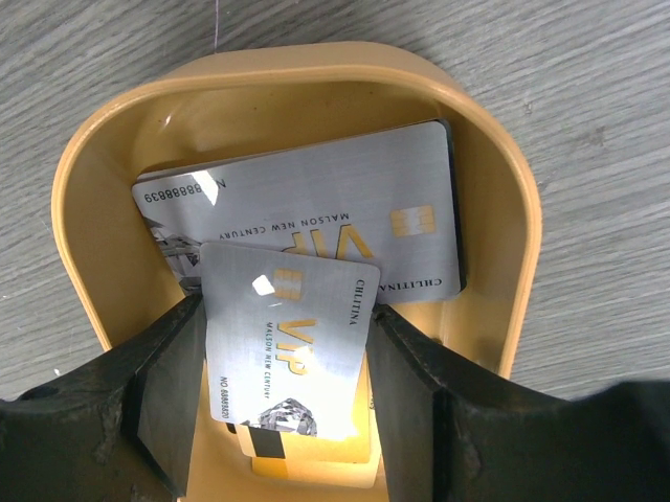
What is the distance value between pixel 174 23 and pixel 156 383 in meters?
0.087

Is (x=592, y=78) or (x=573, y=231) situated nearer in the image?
(x=592, y=78)

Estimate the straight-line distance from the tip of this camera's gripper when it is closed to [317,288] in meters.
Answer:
0.024

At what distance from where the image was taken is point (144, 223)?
12.7 centimetres

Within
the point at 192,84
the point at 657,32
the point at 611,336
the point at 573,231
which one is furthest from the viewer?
the point at 611,336

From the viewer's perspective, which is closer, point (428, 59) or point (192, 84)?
point (192, 84)

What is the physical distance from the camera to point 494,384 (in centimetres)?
8.2

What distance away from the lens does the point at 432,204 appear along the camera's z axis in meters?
0.116

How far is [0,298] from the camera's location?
0.163 metres

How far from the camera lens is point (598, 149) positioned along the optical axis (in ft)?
0.412

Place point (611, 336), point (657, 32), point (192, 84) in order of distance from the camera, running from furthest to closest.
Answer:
point (611, 336)
point (657, 32)
point (192, 84)

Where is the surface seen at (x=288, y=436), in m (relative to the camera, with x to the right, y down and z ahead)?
(-0.019, 0.073, 0.176)

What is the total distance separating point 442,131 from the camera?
0.107 meters

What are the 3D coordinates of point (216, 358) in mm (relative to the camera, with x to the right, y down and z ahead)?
(-39, 35, 144)

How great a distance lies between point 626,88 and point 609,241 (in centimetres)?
4.5

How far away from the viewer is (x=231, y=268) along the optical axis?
0.425 feet

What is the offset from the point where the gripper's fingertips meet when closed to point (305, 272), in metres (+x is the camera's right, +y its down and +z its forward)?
(0.007, -0.014, -0.021)

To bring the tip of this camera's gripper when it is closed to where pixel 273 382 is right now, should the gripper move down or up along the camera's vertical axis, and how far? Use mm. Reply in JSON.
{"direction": "down", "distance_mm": 23}

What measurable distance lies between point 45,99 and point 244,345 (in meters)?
0.092

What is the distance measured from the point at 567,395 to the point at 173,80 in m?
0.175

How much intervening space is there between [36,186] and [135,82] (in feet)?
0.169

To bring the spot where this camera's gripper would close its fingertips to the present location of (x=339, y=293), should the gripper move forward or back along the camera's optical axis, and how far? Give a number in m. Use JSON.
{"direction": "back", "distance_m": 0.020}

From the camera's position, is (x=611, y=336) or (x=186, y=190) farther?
(x=611, y=336)

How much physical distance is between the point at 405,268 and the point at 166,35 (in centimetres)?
8.7

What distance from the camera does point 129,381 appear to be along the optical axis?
78mm

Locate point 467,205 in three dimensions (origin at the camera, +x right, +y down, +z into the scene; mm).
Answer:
(34, -12, 120)

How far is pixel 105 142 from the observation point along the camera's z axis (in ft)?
0.312
